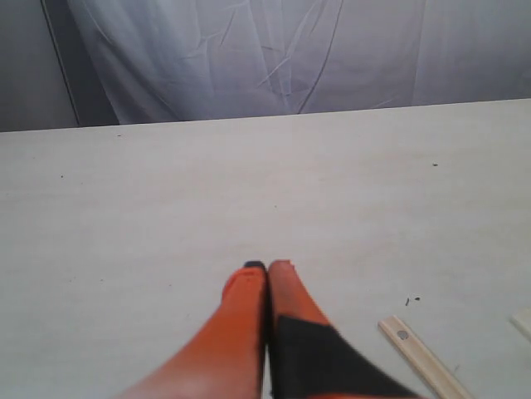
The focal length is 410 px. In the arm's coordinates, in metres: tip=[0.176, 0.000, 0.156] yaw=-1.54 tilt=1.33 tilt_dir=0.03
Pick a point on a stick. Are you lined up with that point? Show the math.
Stick: pixel (421, 357)
Spot straight below the gripper: below the picture
Error right in the picture ≈ 0.109 m
Error up in the picture ≈ 0.095 m
Picture right, in the arm's axes = (cos(yaw), sin(yaw)) = (cos(-1.54), sin(-1.54)) = (0.031, -1.000)
Picture up, in the arm's axes = (-sin(yaw), cos(yaw)) = (1.000, 0.031)
Move = error right × picture right + error up × picture up = 0.109 × (0.031, -1.000) + 0.095 × (1.000, 0.031) = (0.098, -0.106) m
Target = tip + move = (0.176, 0.000) + (0.098, -0.106) = (0.274, -0.106) m
Length of the move = √(0.098² + (-0.106)²) = 0.144 m
Lined up (within 0.02 m)? 0.144 ≥ 0.02, so no
